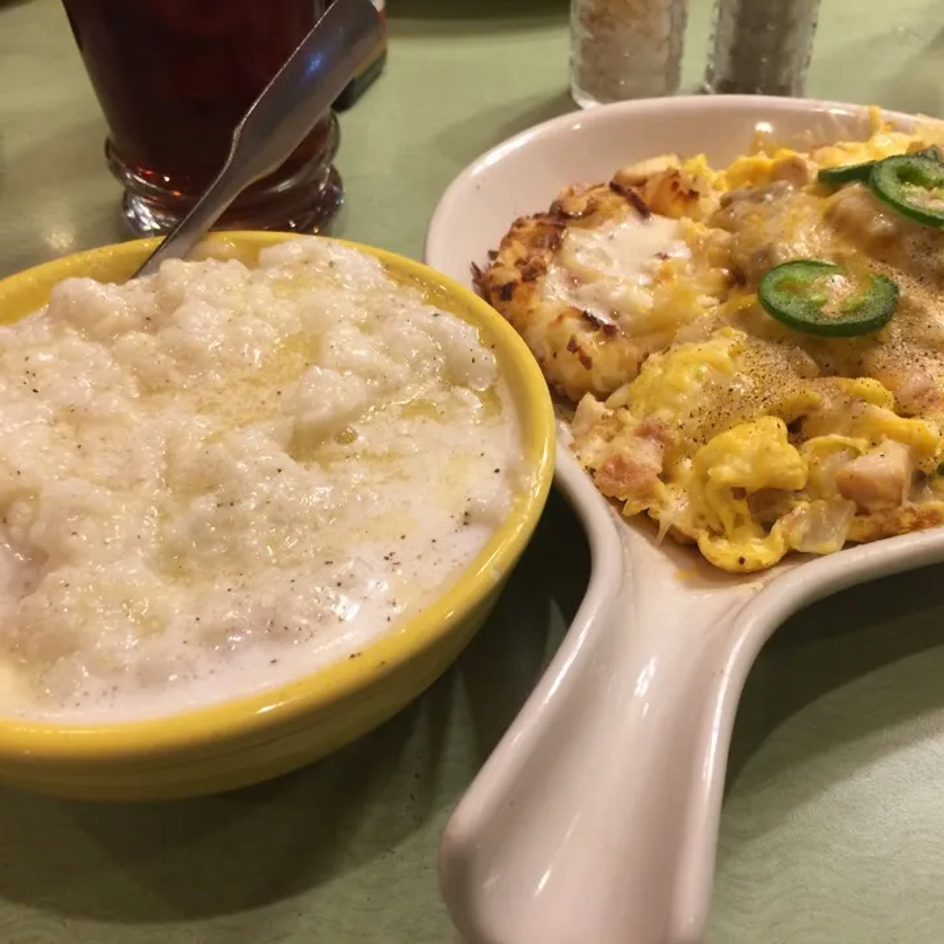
### What would the green jalapeno pepper ring @ (821,304) measure tip to tip?
Options: 1.6 cm | 2.7 cm
2.7 cm

### How far does the green jalapeno pepper ring @ (821,304) sit from the jalapeno slice @ (935,193)?
Options: 7.6 cm | 3.9 cm | 2.0 cm
3.9 cm

